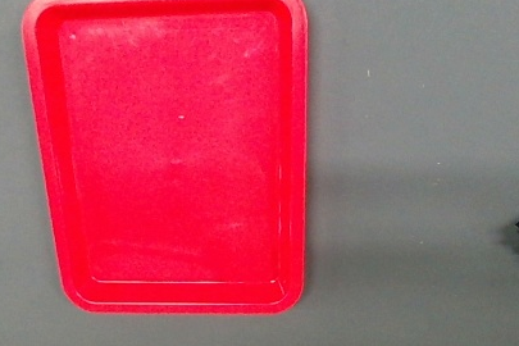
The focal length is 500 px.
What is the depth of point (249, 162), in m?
0.514
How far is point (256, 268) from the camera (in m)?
0.552
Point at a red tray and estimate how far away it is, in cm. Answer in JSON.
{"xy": [169, 91], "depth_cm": 49.7}
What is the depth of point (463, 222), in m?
0.518
